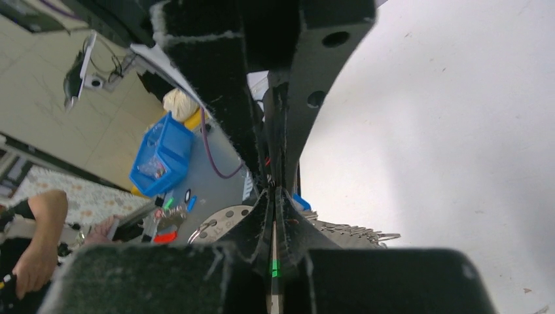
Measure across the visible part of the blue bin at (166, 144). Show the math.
True size ~ 24.2 cm
Edges: (135, 185), (189, 131)
Size in pixels = sqrt((189 - 135)**2 + (185 - 131)**2) = 76 px
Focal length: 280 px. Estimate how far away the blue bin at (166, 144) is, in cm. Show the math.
Depth = focal length * true size / size in pixels = 280 * 24.2 / 76 = 89.2 cm
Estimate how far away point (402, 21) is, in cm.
54.1
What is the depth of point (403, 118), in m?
0.421
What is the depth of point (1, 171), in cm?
203.7
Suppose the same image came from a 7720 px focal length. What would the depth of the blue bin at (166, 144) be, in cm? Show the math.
Depth = focal length * true size / size in pixels = 7720 * 24.2 / 76 = 2458.2 cm
